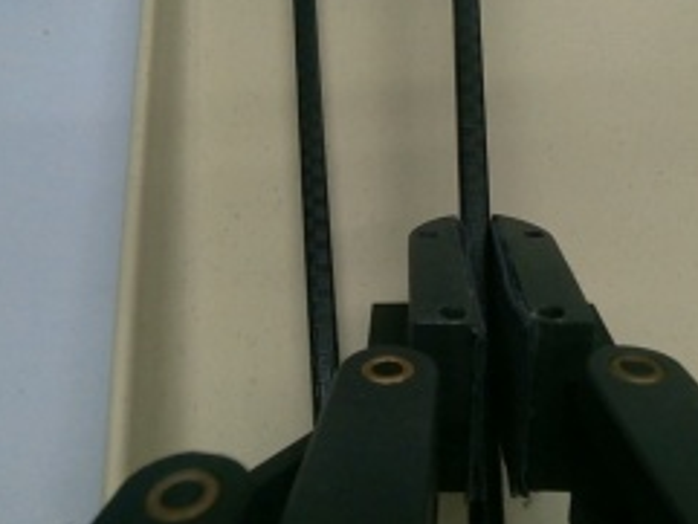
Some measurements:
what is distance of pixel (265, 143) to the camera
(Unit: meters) About 0.140 m
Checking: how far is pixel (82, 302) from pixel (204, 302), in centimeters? About 2.3 cm
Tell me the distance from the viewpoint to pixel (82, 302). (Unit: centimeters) About 12.5 cm
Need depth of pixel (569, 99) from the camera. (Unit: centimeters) About 14.3 cm
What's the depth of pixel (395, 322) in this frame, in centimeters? About 8.6 cm
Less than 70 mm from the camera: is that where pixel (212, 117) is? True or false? False
